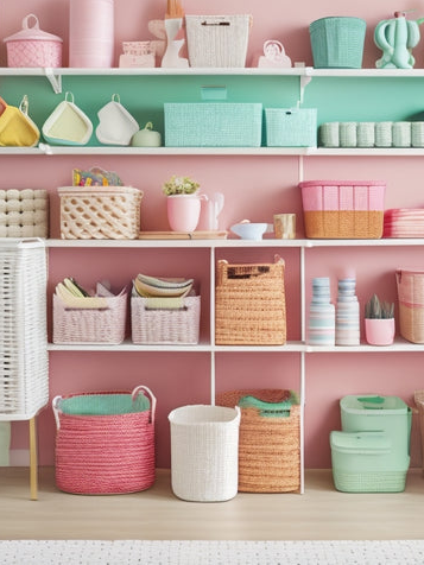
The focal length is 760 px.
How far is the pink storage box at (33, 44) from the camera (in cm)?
343.0
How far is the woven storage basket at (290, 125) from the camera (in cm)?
340.8
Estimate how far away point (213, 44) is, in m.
3.391
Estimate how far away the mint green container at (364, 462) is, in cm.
329.1
